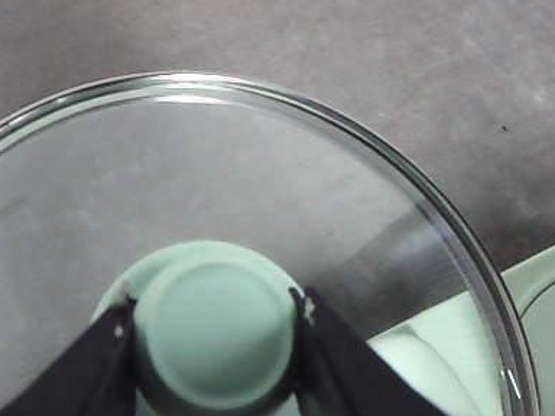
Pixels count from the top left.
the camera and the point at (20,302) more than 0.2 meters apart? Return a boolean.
true
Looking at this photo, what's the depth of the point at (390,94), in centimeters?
I'd estimate 46.8 centimeters.
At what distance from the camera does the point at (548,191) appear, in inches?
It's roughly 18.1 inches from the lens.
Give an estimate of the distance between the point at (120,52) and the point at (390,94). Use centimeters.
Around 19.3 centimeters.
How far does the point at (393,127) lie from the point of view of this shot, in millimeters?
459 millimeters from the camera.
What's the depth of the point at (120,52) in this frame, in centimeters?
45.0 centimeters.
